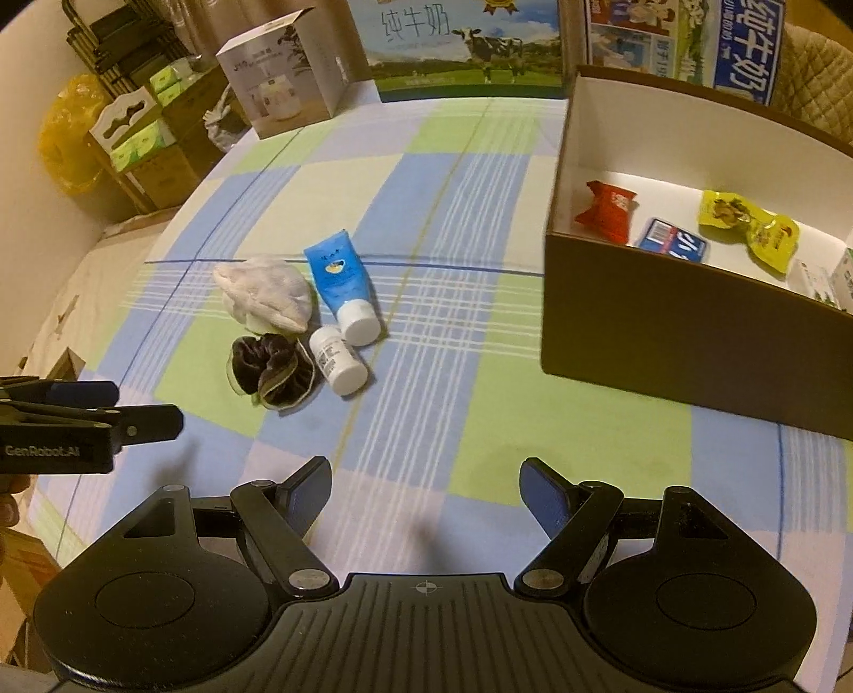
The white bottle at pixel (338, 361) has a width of 1.0 inches.
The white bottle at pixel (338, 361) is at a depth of 10.3 inches.
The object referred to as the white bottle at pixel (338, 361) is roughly 2.1 inches long.
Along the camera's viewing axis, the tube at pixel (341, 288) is 12.0 inches out.
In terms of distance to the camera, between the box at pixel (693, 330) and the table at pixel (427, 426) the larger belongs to the table.
